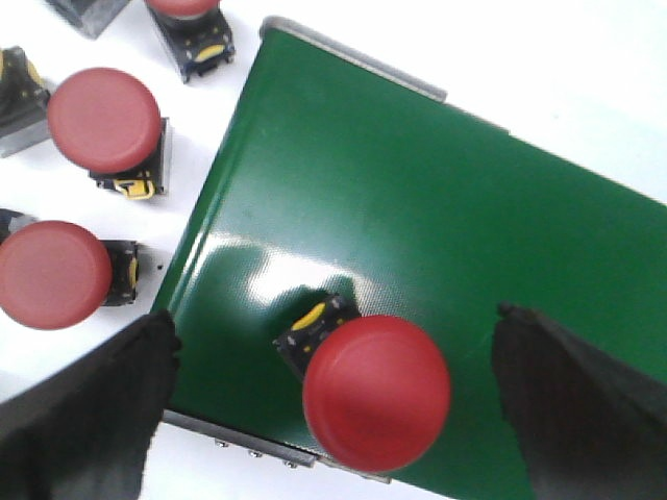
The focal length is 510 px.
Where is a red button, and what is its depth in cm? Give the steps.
Position in the image: (376, 384)
Opposite edges: (324, 446), (431, 339)
Apparent span = sqrt((431 - 324)**2 + (446 - 339)**2) = 151 px
Physical span ~ 4.0 cm
Distance = focal length * physical span / apparent span = 510 * 4.0 / 151 = 13.5 cm
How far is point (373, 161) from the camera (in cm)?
21.0
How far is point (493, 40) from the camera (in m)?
0.301
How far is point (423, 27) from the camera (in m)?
0.293
